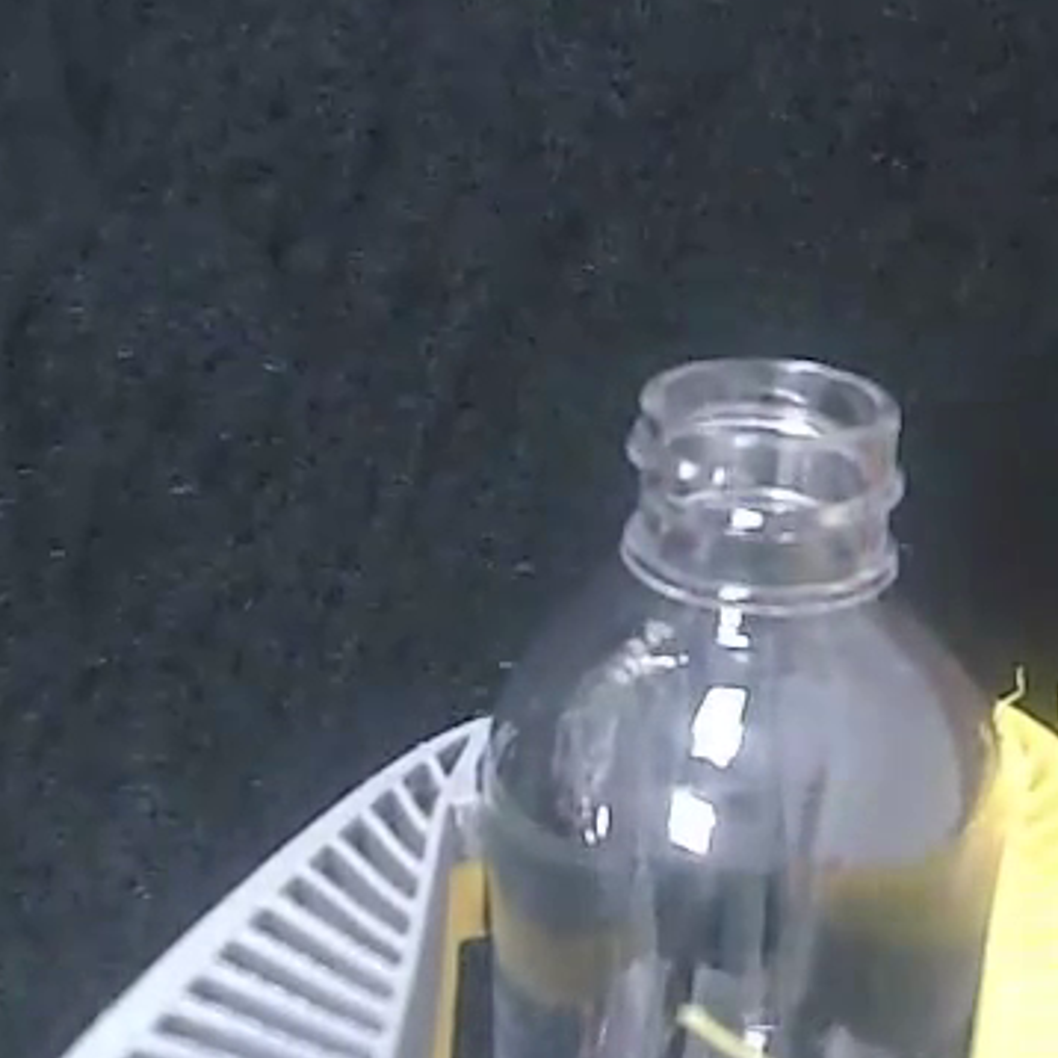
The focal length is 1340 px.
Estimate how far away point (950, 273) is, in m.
0.189
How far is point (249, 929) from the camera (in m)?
0.096
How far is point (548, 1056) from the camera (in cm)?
11.0
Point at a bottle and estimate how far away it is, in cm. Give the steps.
Location: (707, 908)
Endpoints: (480, 830), (991, 830)
Size in the image = 991 - 480 = 511 px
Physical size: about 4.1 cm
Distance = focal length * physical size / size in the image = 1340 * 4.1 / 511 = 10.8 cm
